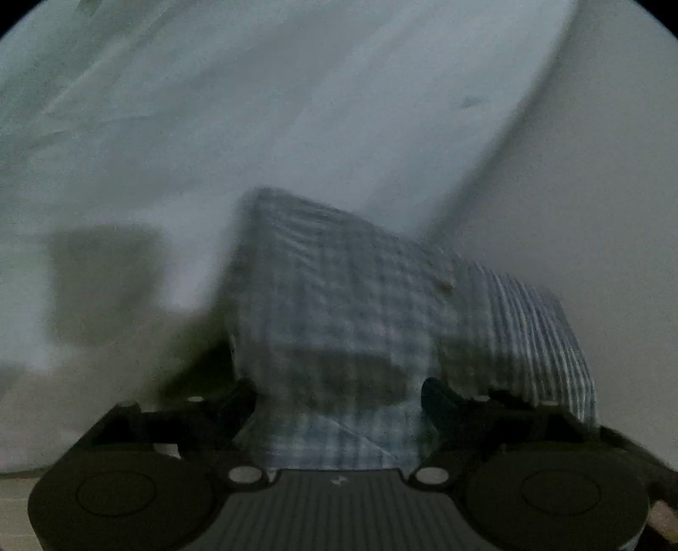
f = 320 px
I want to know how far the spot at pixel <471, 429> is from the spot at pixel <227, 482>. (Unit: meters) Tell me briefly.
Roughly 0.064 m.
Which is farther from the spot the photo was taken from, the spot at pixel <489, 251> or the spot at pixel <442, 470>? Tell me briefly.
The spot at pixel <489, 251>.
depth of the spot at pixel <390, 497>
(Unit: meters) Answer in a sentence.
Its depth is about 0.052 m.
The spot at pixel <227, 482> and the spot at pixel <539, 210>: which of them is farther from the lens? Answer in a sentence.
That would be the spot at pixel <539, 210>.
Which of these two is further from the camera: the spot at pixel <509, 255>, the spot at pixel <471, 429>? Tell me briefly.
The spot at pixel <509, 255>.
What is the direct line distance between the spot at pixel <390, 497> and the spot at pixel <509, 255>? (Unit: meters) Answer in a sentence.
That's roughly 0.326 m.
